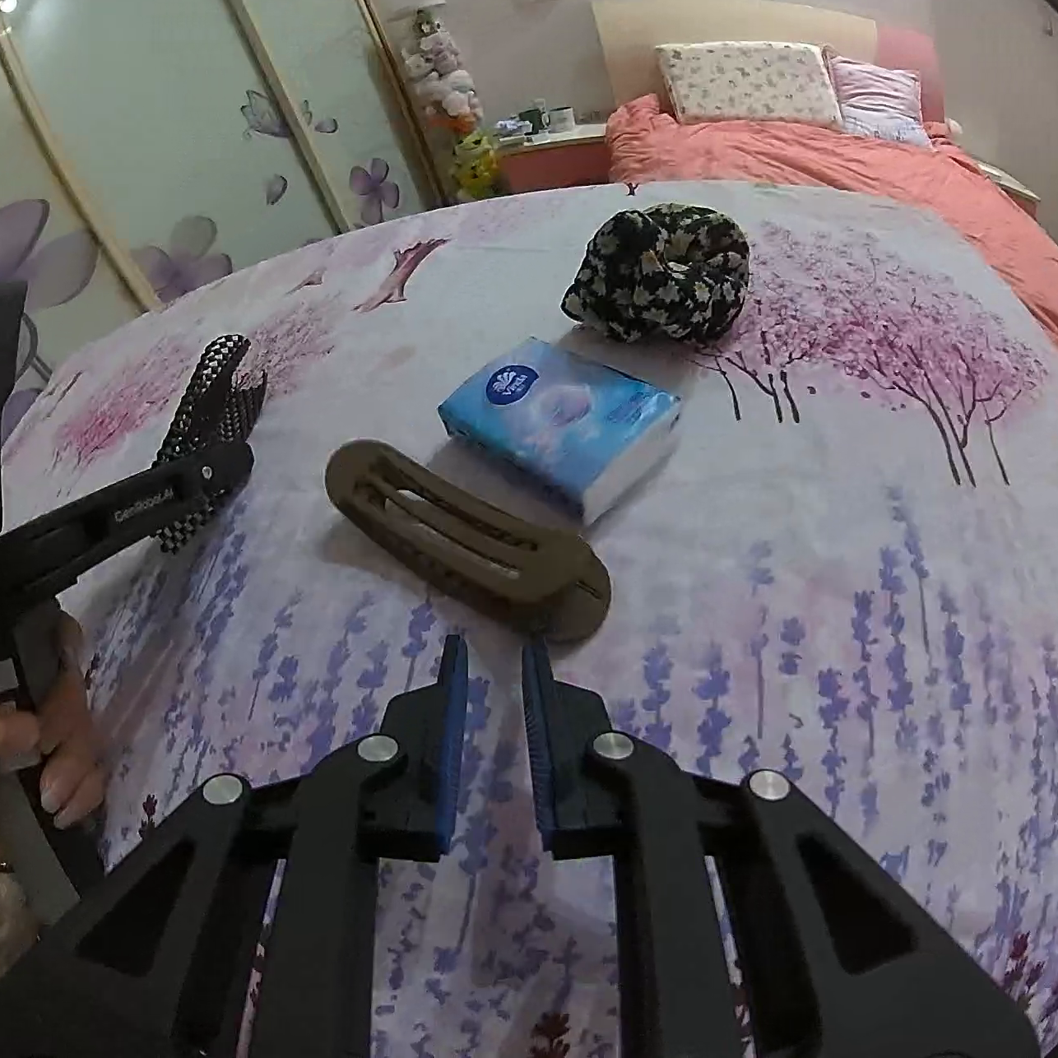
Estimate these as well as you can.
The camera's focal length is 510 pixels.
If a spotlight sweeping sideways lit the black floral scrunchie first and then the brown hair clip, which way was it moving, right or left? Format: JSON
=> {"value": "left"}
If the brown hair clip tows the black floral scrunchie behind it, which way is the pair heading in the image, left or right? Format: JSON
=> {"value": "left"}
